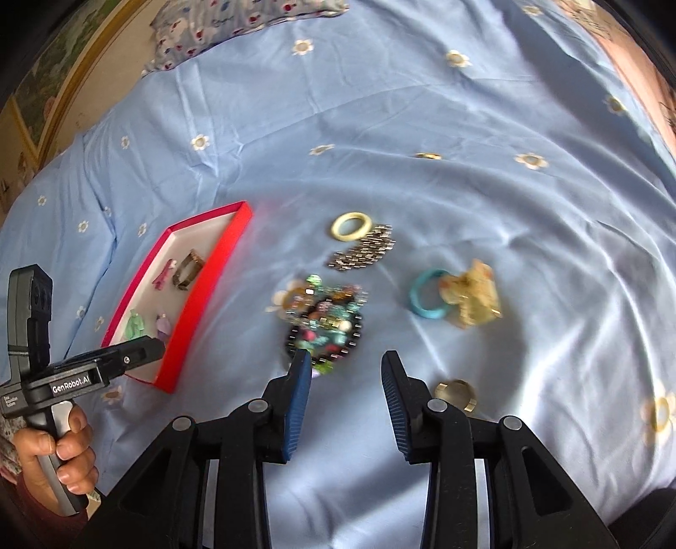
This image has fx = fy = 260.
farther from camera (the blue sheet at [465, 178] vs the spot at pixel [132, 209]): the spot at pixel [132, 209]
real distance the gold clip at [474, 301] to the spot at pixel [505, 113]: 15.8 inches
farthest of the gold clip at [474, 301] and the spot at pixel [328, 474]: the gold clip at [474, 301]
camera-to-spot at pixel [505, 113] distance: 12.0 inches
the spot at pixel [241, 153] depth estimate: 19.4 inches
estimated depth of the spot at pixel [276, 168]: 16.7 inches
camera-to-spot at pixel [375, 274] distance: 8.4 inches
